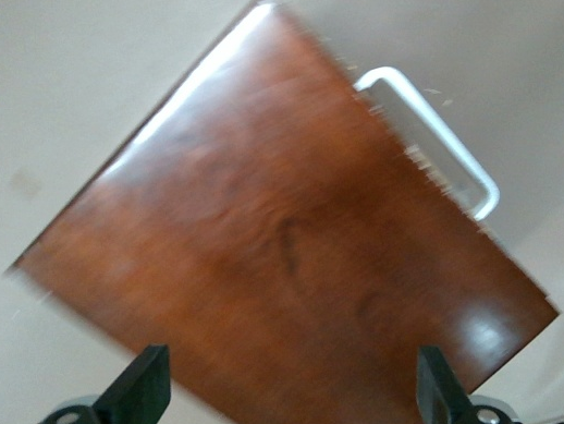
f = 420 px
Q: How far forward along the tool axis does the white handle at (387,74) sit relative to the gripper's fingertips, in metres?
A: About 0.340 m along the axis.
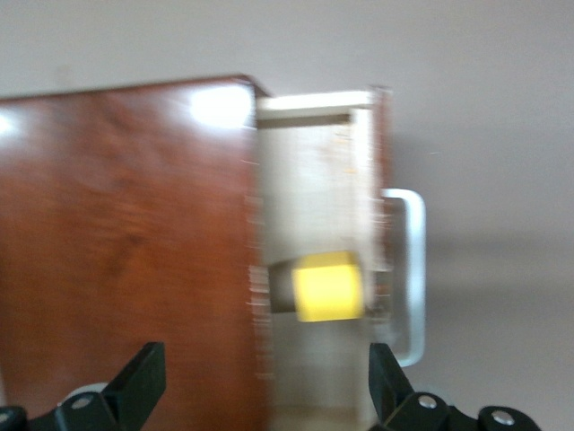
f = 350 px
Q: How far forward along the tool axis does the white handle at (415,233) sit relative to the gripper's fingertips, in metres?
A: About 0.282 m along the axis.
